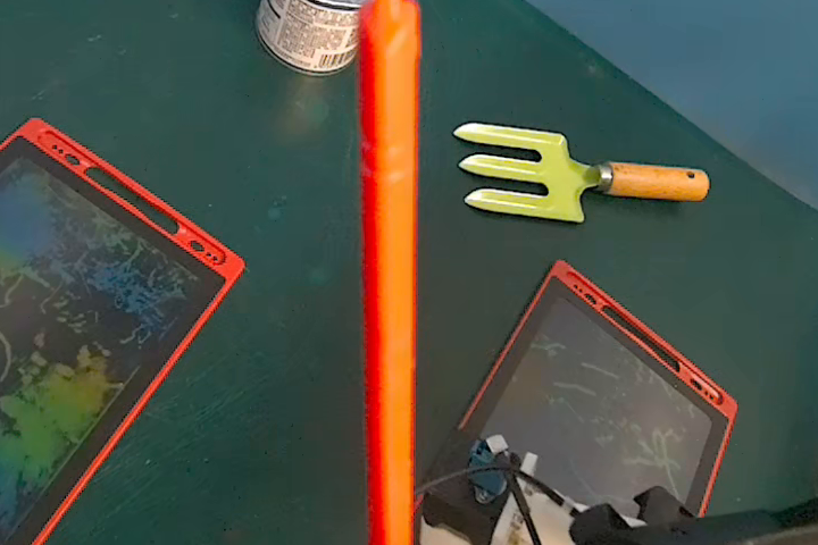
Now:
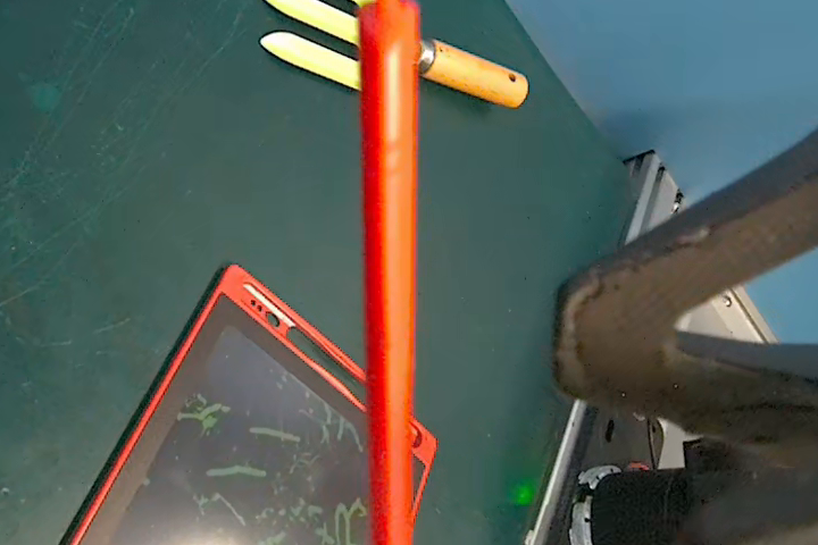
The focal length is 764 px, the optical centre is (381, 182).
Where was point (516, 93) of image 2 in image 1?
[698, 187]
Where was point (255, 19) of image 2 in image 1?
[458, 184]
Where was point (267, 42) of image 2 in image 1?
[471, 199]
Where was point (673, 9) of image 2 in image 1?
out of view
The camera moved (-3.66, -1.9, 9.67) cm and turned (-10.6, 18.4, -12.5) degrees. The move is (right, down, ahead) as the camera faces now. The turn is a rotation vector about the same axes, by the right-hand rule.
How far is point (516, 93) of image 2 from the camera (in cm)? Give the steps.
Same point in image 1: (698, 187)
Lens distortion: small
With the camera's turn undone = (698, 187) rotated by (10.6, -18.4, 12.5) degrees = (446, 88)
Shift in x = 446 - 516 = -70 px
Pixels from centre = 446 - 381 = 65 px
Depth = (focal length · move right - pixels from centre · move ahead) / shift = (764 · (-3.66) - 65 · 9.67) / (-70) = (-2796.24 - 628.55) / (-70) = -3424.79 / (-70) = 48.9 cm
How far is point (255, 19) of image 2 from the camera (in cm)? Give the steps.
Same point in image 1: (458, 184)
Lens distortion: small, but non-square pixels can throw off triangulation
Estimated depth ≈ 39.1 cm
